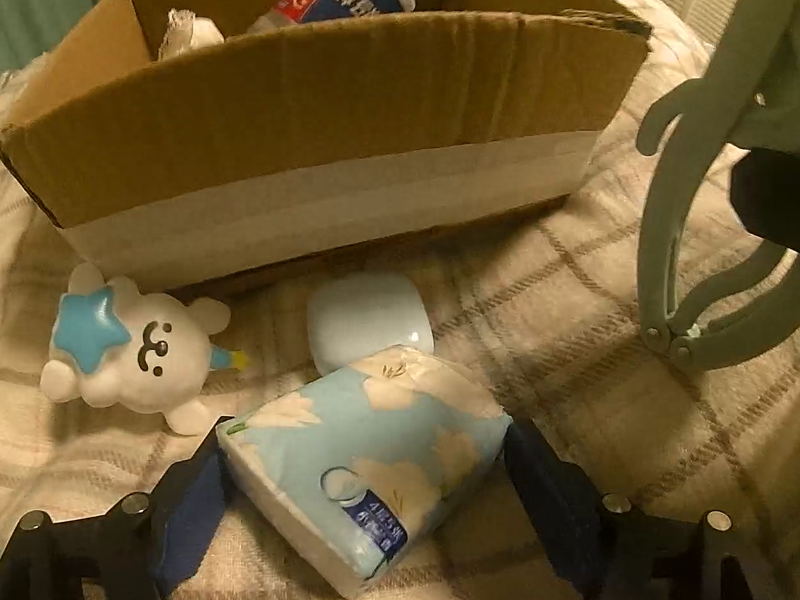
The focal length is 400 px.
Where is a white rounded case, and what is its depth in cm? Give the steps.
Pixel: (368, 319)
Opposite edges: (307, 331), (424, 306)
Apparent size = sqrt((424 - 307)**2 + (331 - 306)**2) = 120 px
Actual size ~ 4.8 cm
Distance = focal length * actual size / apparent size = 400 * 4.8 / 120 = 16.0 cm
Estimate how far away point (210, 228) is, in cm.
11.6
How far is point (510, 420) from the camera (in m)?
0.112
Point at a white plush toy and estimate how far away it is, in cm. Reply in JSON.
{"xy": [132, 355], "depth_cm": 11.1}
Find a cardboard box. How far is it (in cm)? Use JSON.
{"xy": [326, 135], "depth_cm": 9.9}
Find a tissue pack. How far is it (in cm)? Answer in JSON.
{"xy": [368, 464], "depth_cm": 9.0}
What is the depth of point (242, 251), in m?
0.132
